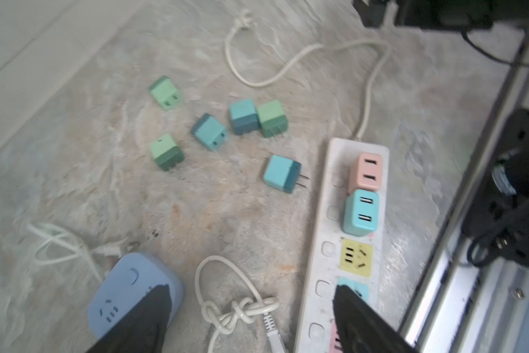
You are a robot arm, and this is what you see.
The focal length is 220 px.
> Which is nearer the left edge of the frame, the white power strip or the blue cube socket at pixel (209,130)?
the blue cube socket
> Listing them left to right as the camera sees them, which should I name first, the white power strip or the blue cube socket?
the blue cube socket
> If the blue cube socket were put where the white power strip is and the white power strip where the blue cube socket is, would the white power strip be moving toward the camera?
no
